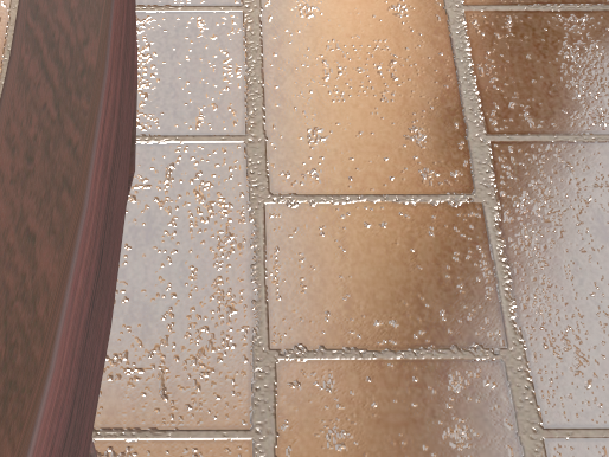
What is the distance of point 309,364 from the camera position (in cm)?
159

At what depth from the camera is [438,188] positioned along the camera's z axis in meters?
1.77

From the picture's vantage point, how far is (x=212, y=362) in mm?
1582

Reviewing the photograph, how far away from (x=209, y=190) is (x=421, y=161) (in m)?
0.36

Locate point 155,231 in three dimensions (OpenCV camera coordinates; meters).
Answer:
(-0.24, 0.00, 1.69)

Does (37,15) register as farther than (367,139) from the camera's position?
No

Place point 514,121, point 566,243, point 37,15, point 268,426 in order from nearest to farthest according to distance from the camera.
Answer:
point 37,15
point 268,426
point 566,243
point 514,121

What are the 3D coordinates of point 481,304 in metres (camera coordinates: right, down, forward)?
(0.27, 0.12, 1.66)

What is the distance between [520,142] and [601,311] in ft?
1.07

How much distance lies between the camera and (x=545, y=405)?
5.21 ft

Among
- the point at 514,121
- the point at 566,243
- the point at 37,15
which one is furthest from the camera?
the point at 514,121

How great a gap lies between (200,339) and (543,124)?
71cm

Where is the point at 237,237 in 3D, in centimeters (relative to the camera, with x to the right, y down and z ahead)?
(-11, 1, 169)

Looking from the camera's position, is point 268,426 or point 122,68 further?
point 268,426

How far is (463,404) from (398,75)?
61 cm

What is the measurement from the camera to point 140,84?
1.84 meters

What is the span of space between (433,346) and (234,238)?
351mm

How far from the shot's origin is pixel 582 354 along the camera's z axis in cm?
163

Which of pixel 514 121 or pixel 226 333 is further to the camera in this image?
pixel 514 121

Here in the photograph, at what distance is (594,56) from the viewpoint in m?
1.94

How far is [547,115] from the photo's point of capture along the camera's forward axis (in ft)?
6.10

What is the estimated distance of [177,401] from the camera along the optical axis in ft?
5.07

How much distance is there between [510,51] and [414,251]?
1.54 ft
